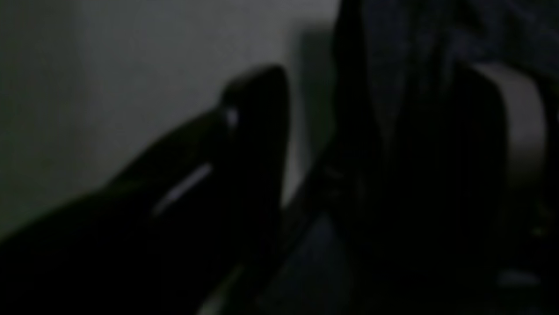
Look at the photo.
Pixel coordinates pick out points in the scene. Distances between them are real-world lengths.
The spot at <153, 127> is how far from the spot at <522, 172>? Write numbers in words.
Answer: Eighty-eight millimetres
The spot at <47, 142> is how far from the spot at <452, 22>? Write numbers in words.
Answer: One hundred three millimetres
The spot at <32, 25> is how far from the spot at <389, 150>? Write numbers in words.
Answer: Ninety-one millimetres
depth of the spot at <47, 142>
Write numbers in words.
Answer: One hundred twenty-seven millimetres
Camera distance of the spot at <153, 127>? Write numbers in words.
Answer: One hundred twenty-six millimetres
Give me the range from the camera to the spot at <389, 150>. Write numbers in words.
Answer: One hundred ten millimetres
